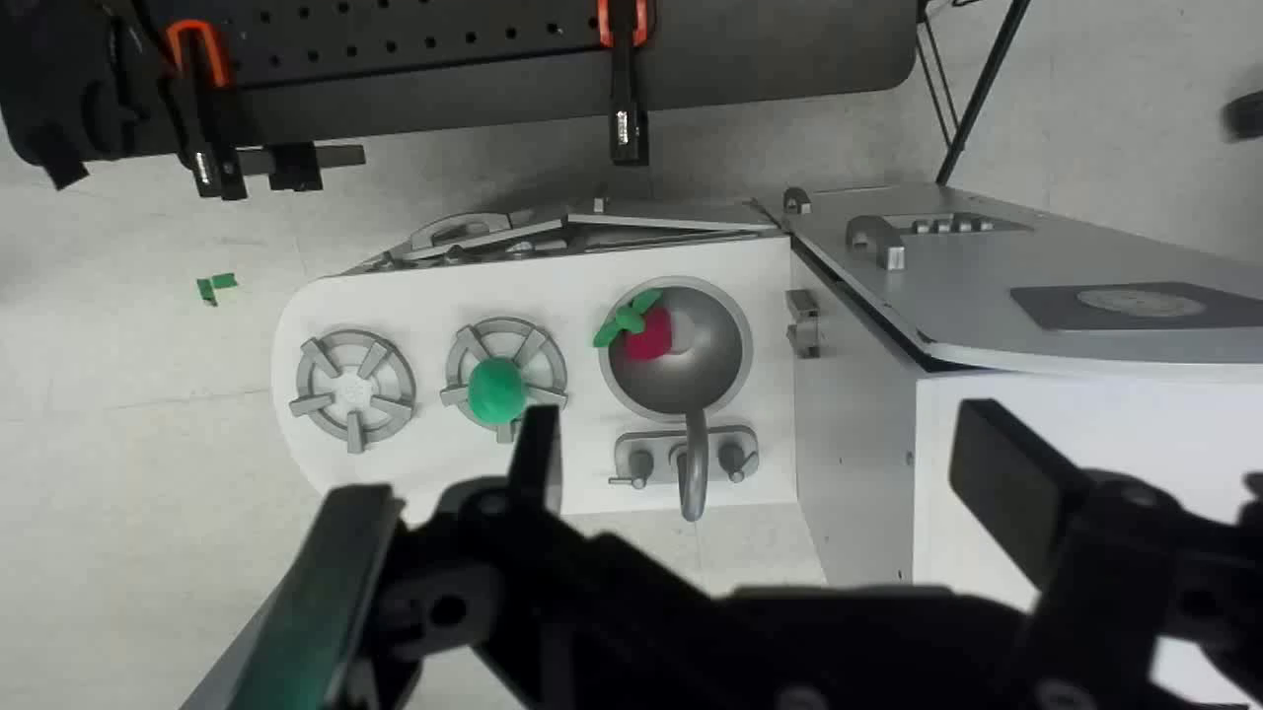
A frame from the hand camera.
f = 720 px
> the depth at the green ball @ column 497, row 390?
It's about 71.3 cm away.
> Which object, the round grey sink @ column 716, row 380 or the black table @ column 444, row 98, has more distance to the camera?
Probably the round grey sink.
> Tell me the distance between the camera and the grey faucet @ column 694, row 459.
62.7 cm.
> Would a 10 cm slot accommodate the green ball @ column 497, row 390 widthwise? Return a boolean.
true
